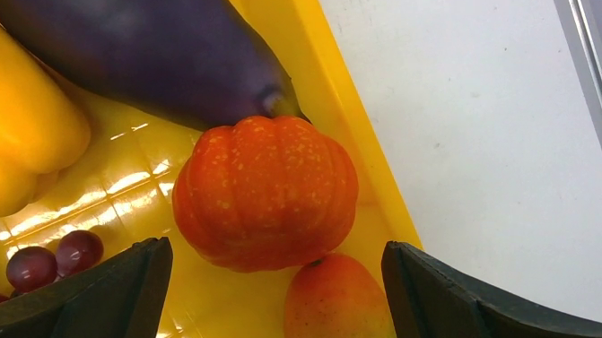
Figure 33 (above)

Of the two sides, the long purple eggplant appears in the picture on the left.
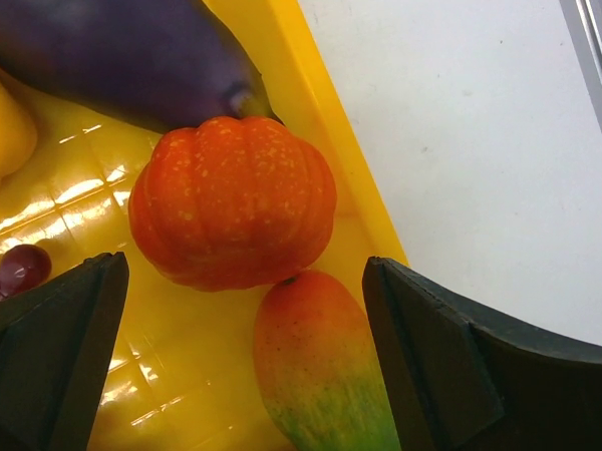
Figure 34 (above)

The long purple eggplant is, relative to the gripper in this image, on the left.
